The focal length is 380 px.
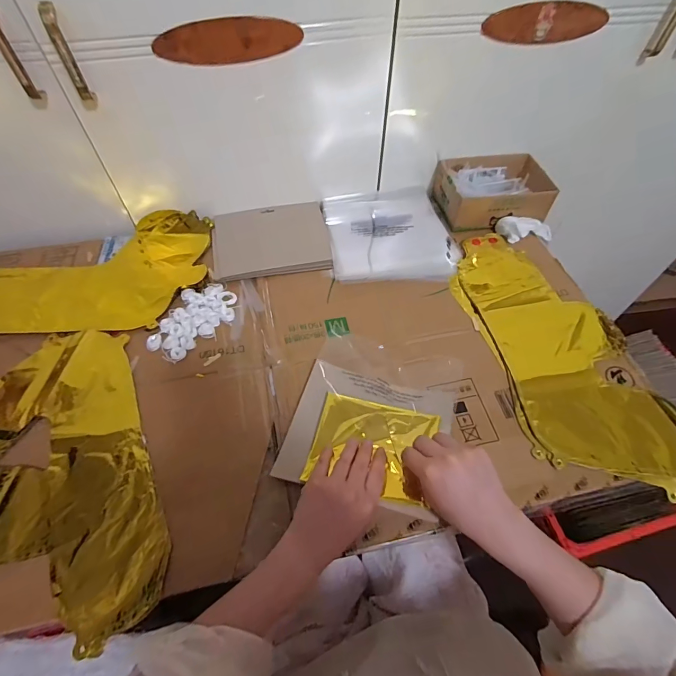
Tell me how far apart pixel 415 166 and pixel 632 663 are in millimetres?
719

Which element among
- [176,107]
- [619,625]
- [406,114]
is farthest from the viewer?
[406,114]

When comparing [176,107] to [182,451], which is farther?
[176,107]

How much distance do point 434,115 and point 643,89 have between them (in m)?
0.625

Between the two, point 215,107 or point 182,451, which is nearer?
point 182,451

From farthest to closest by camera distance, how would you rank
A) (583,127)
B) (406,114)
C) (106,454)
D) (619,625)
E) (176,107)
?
(583,127), (406,114), (176,107), (106,454), (619,625)

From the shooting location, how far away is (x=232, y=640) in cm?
32.9

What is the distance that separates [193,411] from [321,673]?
33.1 centimetres

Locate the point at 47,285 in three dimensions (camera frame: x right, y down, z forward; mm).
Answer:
(-470, -85, 621)

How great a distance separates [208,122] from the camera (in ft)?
1.995

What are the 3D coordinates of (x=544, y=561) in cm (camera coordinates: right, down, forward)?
(18.6, 20.2, 34.6)

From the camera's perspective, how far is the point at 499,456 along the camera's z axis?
1.563ft

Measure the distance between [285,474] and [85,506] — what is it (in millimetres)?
223

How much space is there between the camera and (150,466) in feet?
1.488

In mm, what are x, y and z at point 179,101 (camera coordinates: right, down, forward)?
(-237, -353, 573)

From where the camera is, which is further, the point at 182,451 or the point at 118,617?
the point at 182,451

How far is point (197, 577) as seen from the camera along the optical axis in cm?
39.9

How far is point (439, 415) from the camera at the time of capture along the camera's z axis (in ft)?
1.578

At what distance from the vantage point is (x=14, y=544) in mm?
407

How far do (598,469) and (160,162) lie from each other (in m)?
0.772

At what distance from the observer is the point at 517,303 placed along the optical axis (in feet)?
1.954

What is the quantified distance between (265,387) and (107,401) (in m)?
0.202

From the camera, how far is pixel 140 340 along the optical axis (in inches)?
21.61
